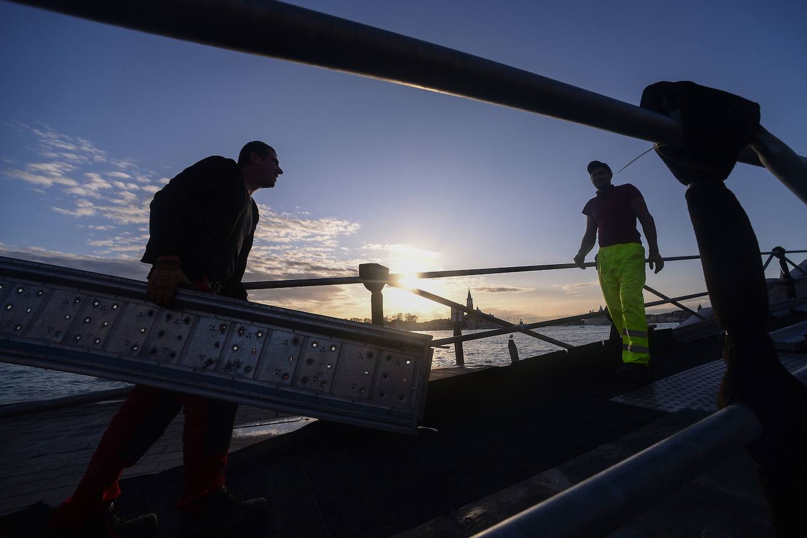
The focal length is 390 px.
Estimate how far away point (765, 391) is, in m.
1.011
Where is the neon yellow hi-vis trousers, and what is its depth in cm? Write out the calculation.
Position in the image: (626, 296)
Endpoints: (616, 244), (638, 362)
Apparent size = √((638 − 616)² + (362 − 244)²) = 120 px
Real size ≈ 96.0 cm
Distance from the camera = focal length × real size / apparent size = 390 × 96.0 / 120 = 312.0 cm
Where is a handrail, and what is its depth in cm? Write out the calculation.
Position in the image: (548, 323)
Endpoints: (431, 345), (708, 293)
Apparent size = √((708 − 431)² + (345 − 293)²) = 282 px
Real size ≈ 235.9 cm
Distance from the camera = focal length × real size / apparent size = 390 × 235.9 / 282 = 326.2 cm
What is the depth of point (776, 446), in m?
1.007
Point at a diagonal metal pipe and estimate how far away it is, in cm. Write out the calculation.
Position in the image: (673, 302)
Endpoints: (644, 286), (705, 319)
Apparent size = √((705 − 644)² + (319 − 286)²) = 69 px
Real size ≈ 71.1 cm
Distance from the camera = focal length × real size / apparent size = 390 × 71.1 / 69 = 401.9 cm
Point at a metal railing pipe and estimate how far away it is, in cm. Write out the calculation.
Position in the image: (441, 274)
Endpoints: (244, 286), (804, 250)
Apparent size = √((804 − 244)² + (286 − 250)²) = 561 px
Real size ≈ 444.0 cm
Distance from the camera = focal length × real size / apparent size = 390 × 444.0 / 561 = 308.7 cm
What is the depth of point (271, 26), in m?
0.838
